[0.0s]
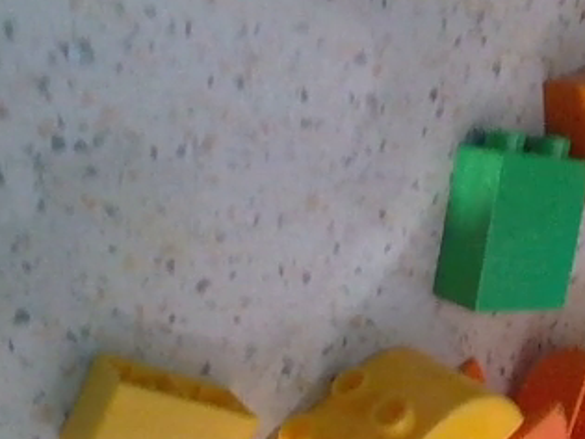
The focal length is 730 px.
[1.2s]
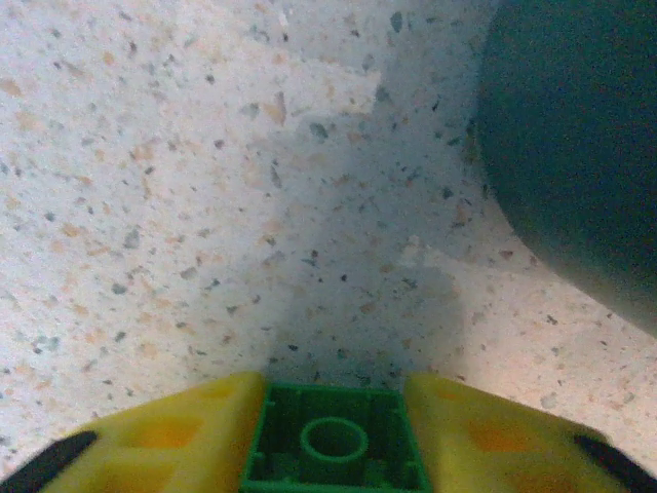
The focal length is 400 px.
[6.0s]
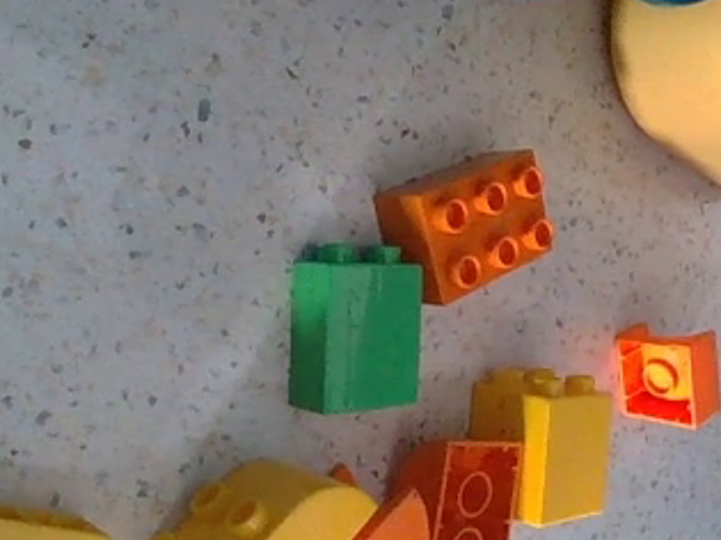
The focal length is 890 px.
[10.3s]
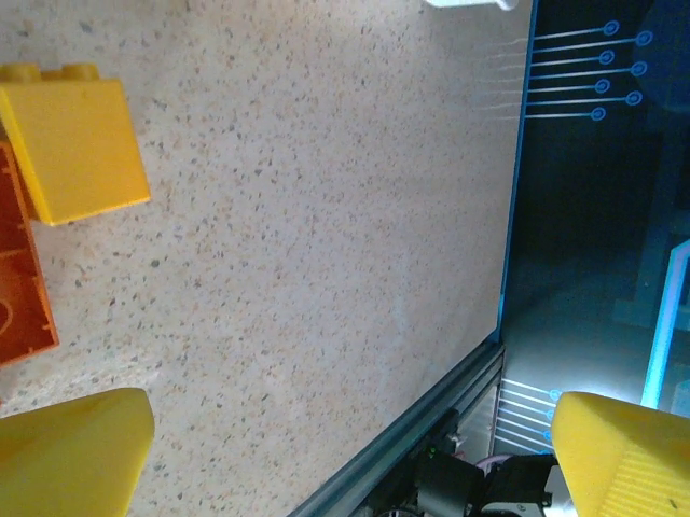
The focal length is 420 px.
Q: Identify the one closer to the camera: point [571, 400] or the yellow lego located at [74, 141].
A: point [571, 400]
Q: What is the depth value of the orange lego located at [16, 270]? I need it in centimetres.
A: ~12.3 cm
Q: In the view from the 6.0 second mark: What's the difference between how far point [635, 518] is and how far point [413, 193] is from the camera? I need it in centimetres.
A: ~9.7 cm
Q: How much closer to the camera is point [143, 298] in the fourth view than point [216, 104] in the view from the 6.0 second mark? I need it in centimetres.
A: 4.2 cm
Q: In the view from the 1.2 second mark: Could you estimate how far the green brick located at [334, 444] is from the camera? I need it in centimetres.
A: ~8.2 cm
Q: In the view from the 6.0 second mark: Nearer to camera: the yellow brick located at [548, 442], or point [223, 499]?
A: point [223, 499]
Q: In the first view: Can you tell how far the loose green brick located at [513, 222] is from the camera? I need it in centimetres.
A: ~16.6 cm
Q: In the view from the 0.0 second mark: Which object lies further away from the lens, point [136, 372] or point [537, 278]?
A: point [537, 278]
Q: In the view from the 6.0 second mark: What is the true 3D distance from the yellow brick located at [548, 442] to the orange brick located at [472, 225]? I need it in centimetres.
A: ~6.7 cm
